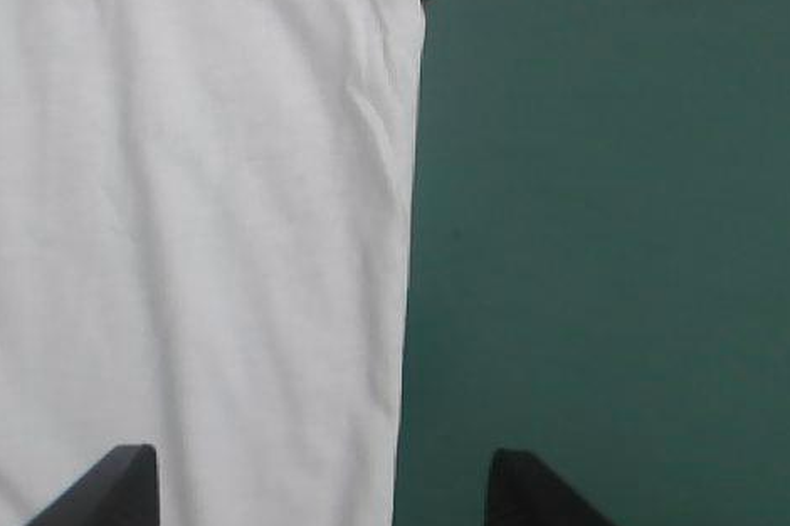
1. Are the fingers to the right of the T-shirt near <98, 160>?
Yes.
2. In the camera frame, which vertical direction should the end effector take to reach the T-shirt near <98, 160>: down or up?
Up.
